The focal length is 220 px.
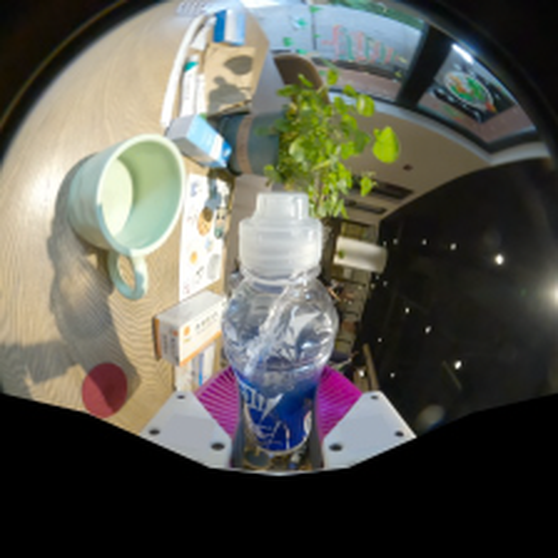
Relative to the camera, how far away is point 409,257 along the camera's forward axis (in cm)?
403.3

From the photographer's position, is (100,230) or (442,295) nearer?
(100,230)

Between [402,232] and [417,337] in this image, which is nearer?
[417,337]

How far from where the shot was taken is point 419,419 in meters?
2.401

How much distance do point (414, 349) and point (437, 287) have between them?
4.015ft

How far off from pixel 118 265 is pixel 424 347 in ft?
13.288

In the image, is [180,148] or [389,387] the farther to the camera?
[389,387]

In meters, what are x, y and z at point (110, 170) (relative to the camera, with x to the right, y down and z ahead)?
(-0.166, -0.105, 0.141)

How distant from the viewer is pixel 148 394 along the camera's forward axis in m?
0.275

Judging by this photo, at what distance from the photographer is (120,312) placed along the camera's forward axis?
0.214 meters

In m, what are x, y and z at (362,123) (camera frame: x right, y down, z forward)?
(0.714, -1.344, 1.429)

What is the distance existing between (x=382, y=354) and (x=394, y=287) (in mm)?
1657

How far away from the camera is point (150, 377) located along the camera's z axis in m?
0.283

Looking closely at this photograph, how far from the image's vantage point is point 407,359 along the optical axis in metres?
3.467

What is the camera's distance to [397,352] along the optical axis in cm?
395.0

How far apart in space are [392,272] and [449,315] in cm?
245.1

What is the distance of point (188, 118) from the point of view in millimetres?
197

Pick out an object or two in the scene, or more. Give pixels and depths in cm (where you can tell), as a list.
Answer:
- clear plastic water bottle (280, 312)
- table (51, 300)
- small potted green plant (322, 138): 27.2 cm
- pale green mug (128, 193): 17.6 cm
